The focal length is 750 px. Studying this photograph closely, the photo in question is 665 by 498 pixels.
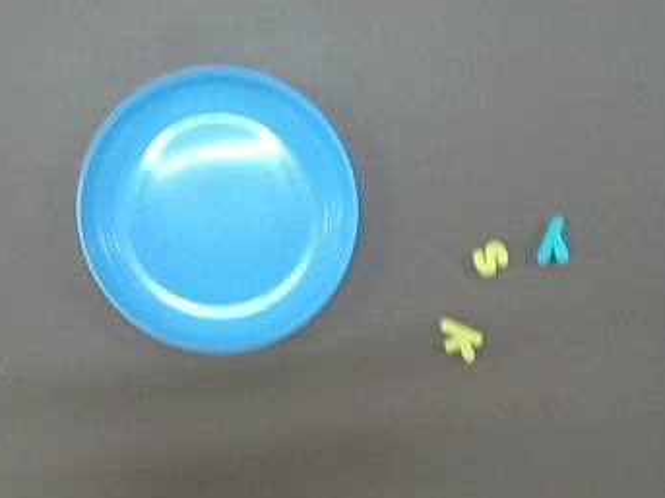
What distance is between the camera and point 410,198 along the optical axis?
0.57 meters

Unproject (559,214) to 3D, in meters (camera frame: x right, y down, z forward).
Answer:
(0.164, -0.024, 0.582)

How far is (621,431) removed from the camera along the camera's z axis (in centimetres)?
60.0

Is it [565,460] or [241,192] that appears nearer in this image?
[241,192]

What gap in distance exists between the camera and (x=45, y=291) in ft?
1.77

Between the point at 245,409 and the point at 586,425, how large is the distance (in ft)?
0.86

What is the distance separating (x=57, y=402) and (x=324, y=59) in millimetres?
322

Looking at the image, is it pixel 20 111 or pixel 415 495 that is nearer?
pixel 20 111

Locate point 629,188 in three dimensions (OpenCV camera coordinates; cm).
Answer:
(21.4, -4.1, 58.7)

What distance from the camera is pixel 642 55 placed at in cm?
58.1

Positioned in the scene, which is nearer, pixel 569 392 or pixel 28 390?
pixel 28 390

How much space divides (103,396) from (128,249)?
11.6cm

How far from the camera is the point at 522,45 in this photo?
570 mm

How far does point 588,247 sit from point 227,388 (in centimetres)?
28.8

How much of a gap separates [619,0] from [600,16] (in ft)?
0.05

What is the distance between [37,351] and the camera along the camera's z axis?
541 mm

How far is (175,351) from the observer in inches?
21.79

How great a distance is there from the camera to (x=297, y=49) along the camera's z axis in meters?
0.55

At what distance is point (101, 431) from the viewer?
0.55 metres

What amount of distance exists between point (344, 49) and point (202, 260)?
0.18 meters

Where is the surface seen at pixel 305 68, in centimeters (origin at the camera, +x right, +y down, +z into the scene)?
(-2.1, -12.7, 55.2)
